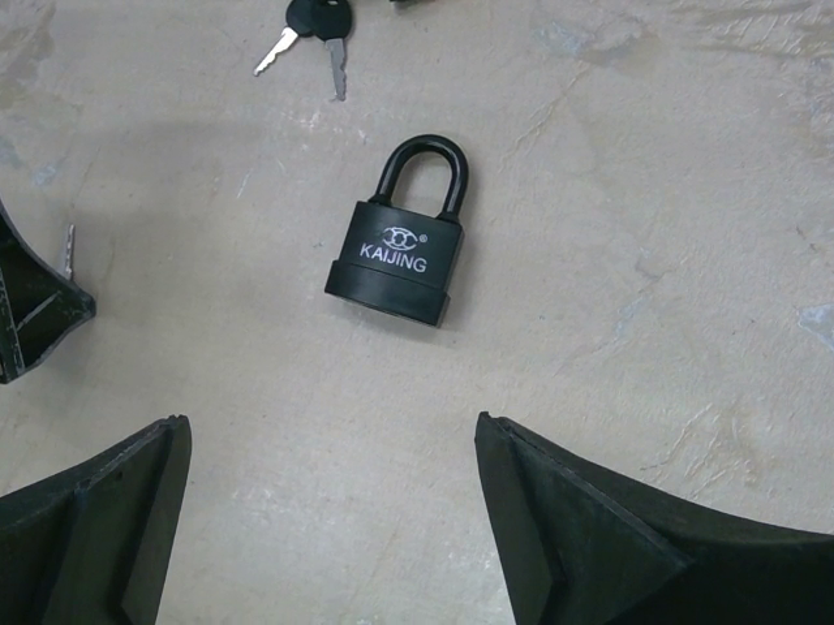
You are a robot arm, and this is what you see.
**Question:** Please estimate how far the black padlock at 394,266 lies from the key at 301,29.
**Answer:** About 5.7 inches apart.

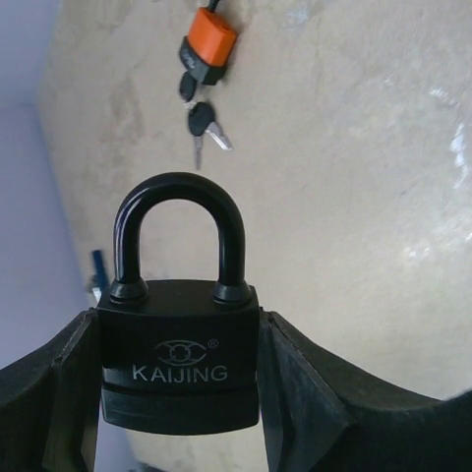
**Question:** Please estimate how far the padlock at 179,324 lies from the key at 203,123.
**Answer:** About 10.5 inches apart.

